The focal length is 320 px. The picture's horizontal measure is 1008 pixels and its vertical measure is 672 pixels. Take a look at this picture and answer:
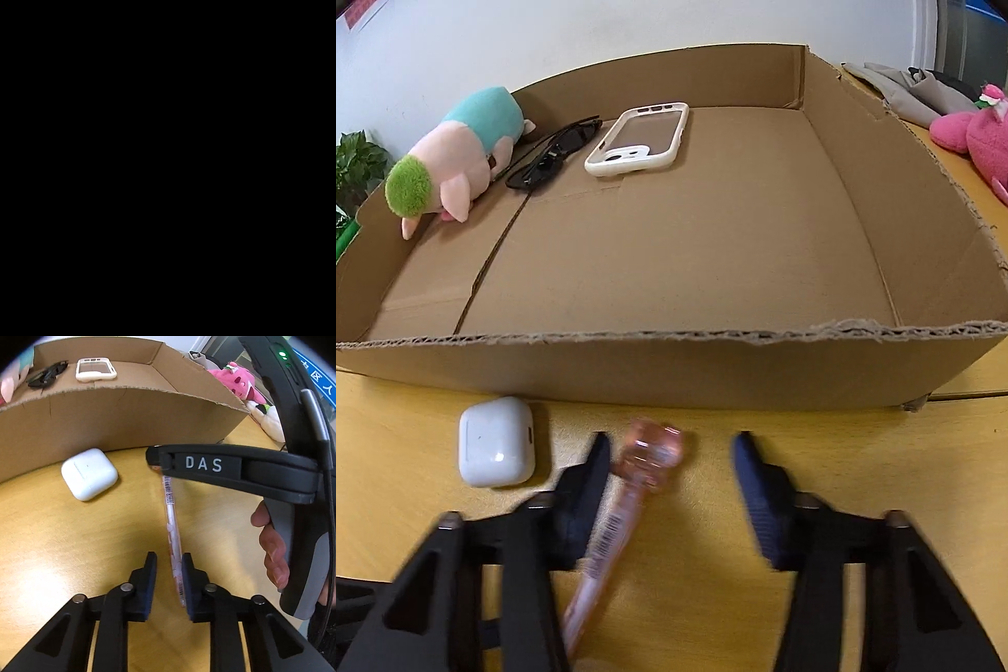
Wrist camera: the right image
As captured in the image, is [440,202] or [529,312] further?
[440,202]

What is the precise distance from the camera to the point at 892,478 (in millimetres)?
104

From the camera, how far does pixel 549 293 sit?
17.8 cm

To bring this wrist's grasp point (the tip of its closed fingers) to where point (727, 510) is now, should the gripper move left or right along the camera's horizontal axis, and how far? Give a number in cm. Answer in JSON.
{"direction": "right", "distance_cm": 2.2}

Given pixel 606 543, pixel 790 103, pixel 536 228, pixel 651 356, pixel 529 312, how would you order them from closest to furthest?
pixel 651 356
pixel 606 543
pixel 529 312
pixel 536 228
pixel 790 103

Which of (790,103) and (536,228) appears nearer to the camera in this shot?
(536,228)

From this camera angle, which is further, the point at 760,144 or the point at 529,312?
the point at 760,144

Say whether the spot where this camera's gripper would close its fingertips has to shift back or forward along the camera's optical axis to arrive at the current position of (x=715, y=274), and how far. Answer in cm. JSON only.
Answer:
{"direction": "forward", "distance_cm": 3.6}

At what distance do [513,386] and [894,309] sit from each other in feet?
0.603

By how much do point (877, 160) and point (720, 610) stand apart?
0.777 feet

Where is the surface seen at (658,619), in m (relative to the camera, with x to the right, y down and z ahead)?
(-0.005, 0.115, 0.092)

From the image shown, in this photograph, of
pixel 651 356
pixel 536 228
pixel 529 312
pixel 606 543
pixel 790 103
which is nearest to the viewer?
pixel 651 356

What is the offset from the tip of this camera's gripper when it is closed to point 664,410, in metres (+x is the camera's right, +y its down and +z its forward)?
(-0.004, -0.012, 0.011)

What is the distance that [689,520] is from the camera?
113mm

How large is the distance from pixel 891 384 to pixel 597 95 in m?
0.391

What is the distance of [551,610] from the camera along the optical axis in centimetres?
4.1

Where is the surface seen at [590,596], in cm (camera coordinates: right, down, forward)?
(-3.3, 10.4, 9.3)

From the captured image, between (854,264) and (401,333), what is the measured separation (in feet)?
1.085

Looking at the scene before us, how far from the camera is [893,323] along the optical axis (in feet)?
0.432

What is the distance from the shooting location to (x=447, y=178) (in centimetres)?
20.9

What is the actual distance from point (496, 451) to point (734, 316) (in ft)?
0.416

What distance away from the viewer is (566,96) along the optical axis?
0.924 feet

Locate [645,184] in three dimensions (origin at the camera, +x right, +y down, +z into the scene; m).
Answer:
(-0.020, -0.113, 0.218)

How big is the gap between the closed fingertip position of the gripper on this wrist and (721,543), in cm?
4.7

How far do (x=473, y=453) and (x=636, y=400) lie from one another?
0.277 ft

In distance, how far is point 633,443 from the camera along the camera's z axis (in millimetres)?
120

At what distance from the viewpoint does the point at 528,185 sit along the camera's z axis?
23.8 cm
